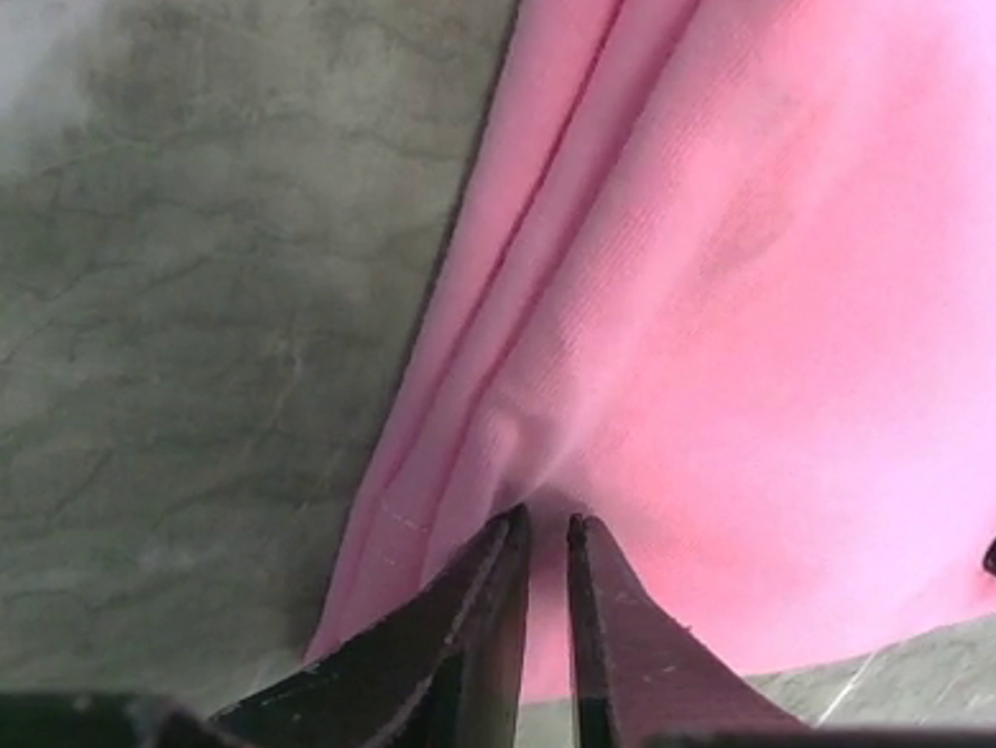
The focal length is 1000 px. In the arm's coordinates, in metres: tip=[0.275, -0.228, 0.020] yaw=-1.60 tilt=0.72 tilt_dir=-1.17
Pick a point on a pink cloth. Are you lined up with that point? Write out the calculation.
Pink cloth: pixel (923, 121)
Spot straight below the gripper: (541, 533)
Gap right in the picture ≈ 0.065 m
Gap up in the picture ≈ 0.052 m
Picture right, in the arm's axes = (cos(yaw), sin(yaw)) = (cos(-1.60), sin(-1.60)) = (-0.029, -1.000)
Picture up, in the arm's axes = (-sin(yaw), cos(yaw)) = (1.000, -0.029)
Move = gap right * picture right + gap up * picture up = 0.065 * (-0.029, -1.000) + 0.052 * (1.000, -0.029) = (0.050, -0.067) m
Target = tip + move = (0.275, -0.228) + (0.050, -0.067) = (0.325, -0.295) m
Length of the move = sqrt(0.050^2 + (-0.067)^2) = 0.084 m
Lined up (within 0.02 m)? 0.084 >= 0.02, so no
